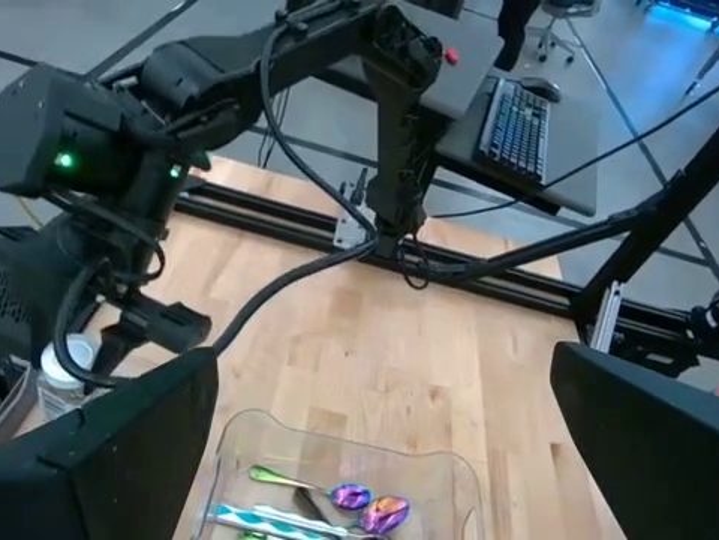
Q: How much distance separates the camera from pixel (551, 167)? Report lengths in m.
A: 1.036 m
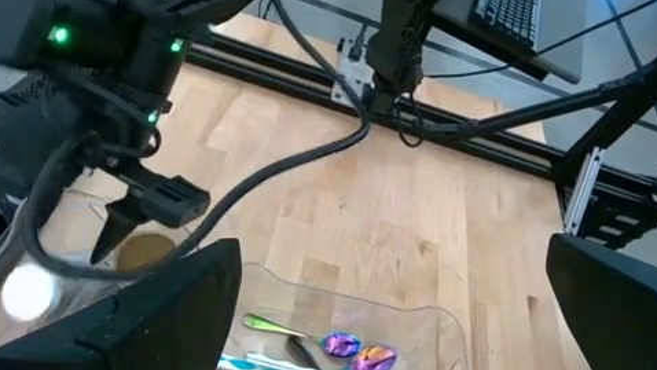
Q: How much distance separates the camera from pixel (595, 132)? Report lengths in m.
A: 0.702 m
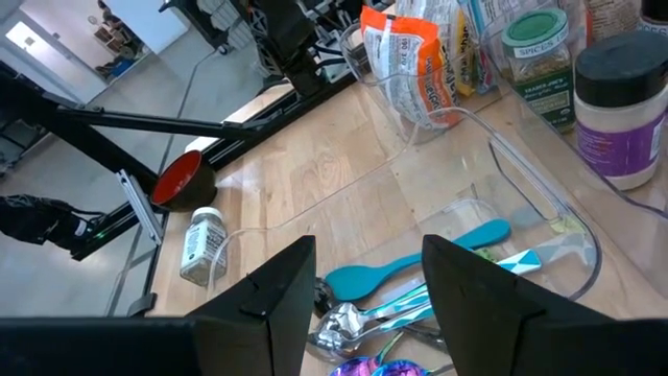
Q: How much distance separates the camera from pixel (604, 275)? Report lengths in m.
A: 0.236 m
